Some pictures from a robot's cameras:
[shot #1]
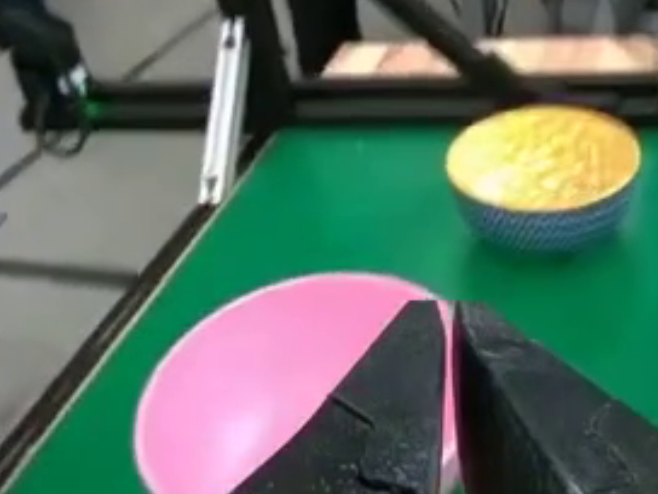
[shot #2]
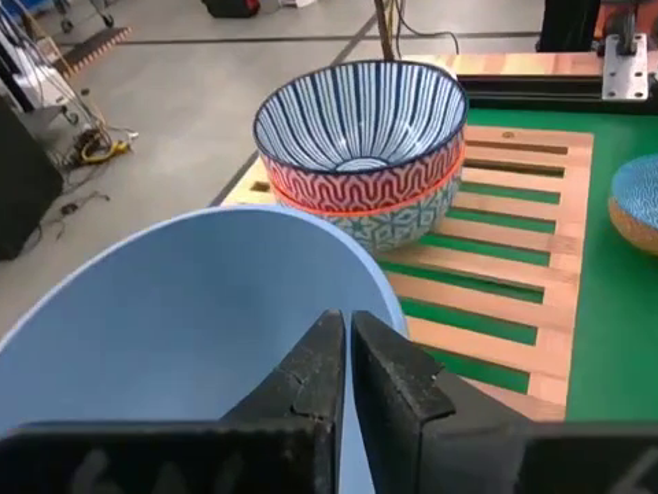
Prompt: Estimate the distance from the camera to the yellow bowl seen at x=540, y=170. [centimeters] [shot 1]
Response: approx. 50 centimetres

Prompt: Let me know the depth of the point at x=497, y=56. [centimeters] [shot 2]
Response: approx. 75 centimetres

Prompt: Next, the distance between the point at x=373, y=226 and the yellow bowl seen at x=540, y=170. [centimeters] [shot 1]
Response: approx. 13 centimetres

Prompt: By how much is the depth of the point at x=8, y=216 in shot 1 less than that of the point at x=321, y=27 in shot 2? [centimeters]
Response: 49 centimetres

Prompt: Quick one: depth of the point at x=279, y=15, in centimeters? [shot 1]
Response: approx. 67 centimetres

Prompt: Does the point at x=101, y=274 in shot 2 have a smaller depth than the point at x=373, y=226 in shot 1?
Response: yes

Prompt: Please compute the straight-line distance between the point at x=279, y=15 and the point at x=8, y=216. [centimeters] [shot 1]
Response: approx. 222 centimetres

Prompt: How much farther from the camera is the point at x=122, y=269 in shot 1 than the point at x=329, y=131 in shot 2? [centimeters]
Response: 195 centimetres

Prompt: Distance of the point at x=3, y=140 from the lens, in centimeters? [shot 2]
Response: approx. 194 centimetres

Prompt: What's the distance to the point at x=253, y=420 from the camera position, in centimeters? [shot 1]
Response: approx. 40 centimetres

